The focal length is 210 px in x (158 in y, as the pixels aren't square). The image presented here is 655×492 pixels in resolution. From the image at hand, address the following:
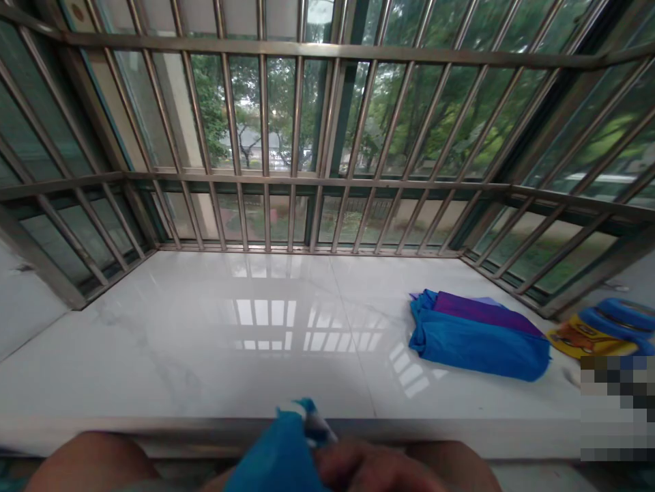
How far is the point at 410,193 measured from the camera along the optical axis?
2.846 ft

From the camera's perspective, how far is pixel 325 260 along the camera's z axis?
41.41 inches

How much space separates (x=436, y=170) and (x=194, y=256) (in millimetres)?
1078

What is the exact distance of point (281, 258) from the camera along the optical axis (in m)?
1.002

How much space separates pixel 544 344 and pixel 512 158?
32.89 inches

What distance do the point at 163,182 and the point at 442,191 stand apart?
1079mm

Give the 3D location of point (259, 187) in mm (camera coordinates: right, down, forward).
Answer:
(-286, -320, 837)

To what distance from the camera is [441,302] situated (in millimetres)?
668

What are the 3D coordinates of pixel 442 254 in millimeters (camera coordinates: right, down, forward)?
(535, 53, 1118)

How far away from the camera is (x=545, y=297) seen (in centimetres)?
84.7

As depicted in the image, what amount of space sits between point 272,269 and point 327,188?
586mm

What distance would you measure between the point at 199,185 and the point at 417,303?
94.0 cm

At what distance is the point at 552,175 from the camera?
78.9 centimetres

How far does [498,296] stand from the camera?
94.5 centimetres

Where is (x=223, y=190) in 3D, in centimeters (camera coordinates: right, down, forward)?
(-41.2, -28.6, 76.9)

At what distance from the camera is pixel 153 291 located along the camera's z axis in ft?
3.014

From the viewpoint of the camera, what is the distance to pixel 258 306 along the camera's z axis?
4.164 feet
